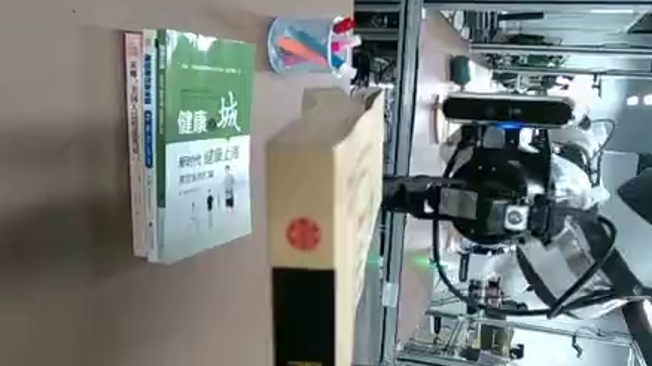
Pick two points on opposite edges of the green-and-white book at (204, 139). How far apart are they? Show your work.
Actual span ≈ 23.6 cm
Opposite edges: (203, 251), (205, 36)
Span in pixels = √((205 - 203)² + (251 - 36)²) = 215 px
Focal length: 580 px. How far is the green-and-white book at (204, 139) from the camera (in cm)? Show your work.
Distance = focal length · actual span / span in pixels = 580 · 23.6 / 215 = 63.7 cm
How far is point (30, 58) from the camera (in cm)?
46.2
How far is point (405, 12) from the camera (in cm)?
176.0
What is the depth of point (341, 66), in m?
0.838
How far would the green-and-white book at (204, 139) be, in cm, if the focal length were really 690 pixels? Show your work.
Distance = focal length · actual span / span in pixels = 690 · 23.6 / 215 = 75.7 cm
